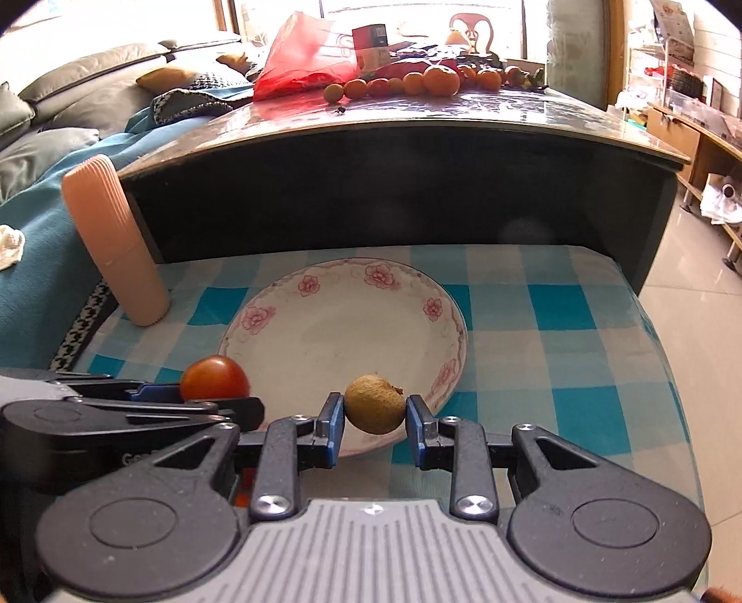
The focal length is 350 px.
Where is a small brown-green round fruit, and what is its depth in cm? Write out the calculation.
Position in the image: (374, 405)
Edge pixels: (360, 429), (388, 382)
Size in the image = sqrt((388 - 360)**2 + (429 - 382)**2) = 55 px
Real size ~ 2.3 cm
Depth = focal length * real size / size in the image = 350 * 2.3 / 55 = 14.6 cm
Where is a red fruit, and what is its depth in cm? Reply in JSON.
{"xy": [212, 377], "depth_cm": 17.4}
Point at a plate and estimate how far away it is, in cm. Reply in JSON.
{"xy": [338, 321], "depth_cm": 29.2}
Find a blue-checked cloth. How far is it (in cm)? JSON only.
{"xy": [565, 350], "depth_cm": 24.6}
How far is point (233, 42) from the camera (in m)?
1.57
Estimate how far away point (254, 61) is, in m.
1.34
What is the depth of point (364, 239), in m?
0.36
